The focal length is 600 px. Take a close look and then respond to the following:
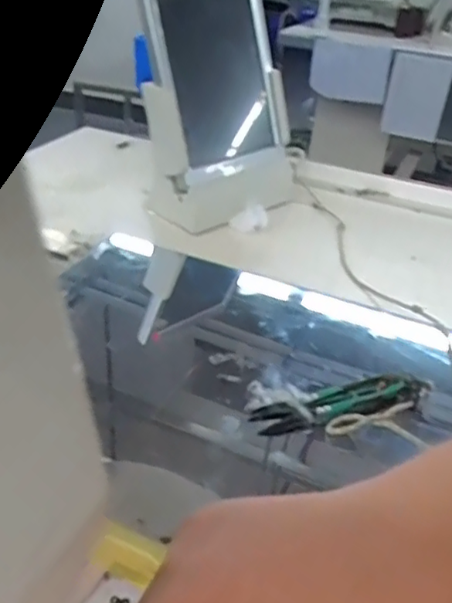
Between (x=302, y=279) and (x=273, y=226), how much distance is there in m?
0.097

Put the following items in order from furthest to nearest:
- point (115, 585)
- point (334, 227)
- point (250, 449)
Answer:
point (334, 227), point (250, 449), point (115, 585)

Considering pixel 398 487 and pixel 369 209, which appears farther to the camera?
pixel 369 209

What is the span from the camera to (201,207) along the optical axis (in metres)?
0.615

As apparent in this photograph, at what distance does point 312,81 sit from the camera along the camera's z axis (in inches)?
101.92

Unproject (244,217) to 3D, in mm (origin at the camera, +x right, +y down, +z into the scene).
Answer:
(19, -88, 627)

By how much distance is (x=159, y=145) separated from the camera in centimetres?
60.3

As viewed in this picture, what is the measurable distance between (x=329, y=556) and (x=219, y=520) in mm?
41

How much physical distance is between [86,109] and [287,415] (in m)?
2.575

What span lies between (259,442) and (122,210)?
0.367m

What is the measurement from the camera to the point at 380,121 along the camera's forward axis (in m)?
2.529

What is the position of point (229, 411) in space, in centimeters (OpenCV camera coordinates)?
(0.2, 7.1, 38.0)

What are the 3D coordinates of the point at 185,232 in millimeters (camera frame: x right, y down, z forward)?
(-43, -72, 624)

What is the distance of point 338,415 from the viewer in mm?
380

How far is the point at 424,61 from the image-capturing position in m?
2.236

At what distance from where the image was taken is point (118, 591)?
275 millimetres

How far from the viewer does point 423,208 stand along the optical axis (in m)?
0.715

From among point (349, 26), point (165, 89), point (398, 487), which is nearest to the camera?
point (398, 487)

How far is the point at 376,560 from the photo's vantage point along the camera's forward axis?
184 mm

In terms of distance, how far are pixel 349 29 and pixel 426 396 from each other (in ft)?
7.946

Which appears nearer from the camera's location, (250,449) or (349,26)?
(250,449)

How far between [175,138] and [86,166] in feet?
0.727

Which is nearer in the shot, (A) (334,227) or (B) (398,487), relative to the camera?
(B) (398,487)
